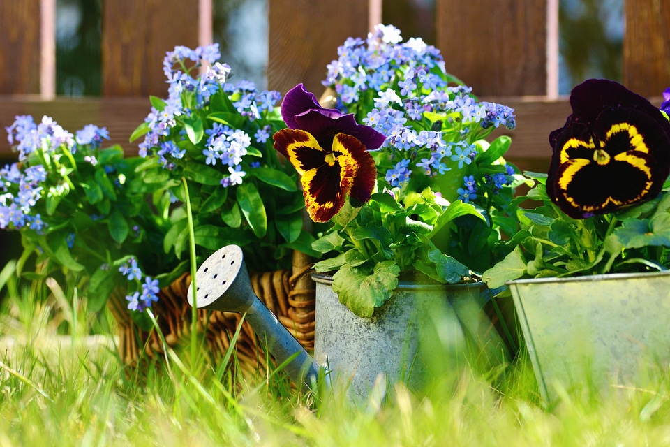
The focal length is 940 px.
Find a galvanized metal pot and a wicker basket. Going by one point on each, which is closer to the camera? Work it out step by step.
Galvanized metal pot: pixel (397, 334), depth: about 62.8 cm
Wicker basket: pixel (222, 324), depth: about 74.0 cm
Depths: 62.8 < 74.0
Closer to the camera: galvanized metal pot
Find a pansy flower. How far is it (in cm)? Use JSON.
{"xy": [327, 154], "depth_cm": 60.1}
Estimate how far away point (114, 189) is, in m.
0.801
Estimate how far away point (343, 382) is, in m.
0.632
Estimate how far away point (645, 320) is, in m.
0.548
